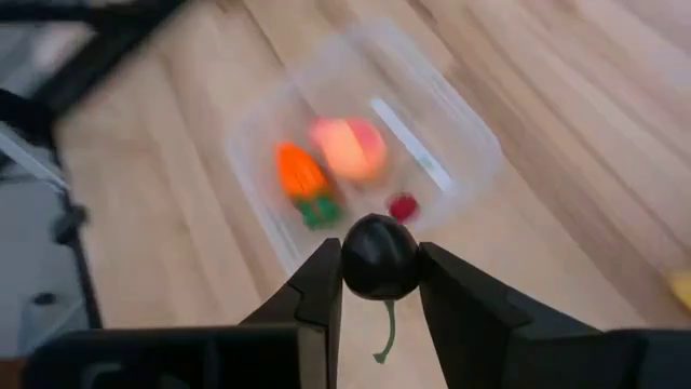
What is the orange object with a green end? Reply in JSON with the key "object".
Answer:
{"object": "carrot"}
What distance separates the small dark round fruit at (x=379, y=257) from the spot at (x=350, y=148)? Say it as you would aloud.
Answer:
twenty centimetres
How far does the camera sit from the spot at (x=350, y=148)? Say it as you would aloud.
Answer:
twenty-eight centimetres
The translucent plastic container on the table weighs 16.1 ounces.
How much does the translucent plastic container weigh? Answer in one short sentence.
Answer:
The translucent plastic container weighs 16.1 ounces.
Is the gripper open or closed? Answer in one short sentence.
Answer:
The gripper is closed around an object it is holding.
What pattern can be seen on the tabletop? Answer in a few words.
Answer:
Streaky wood grain
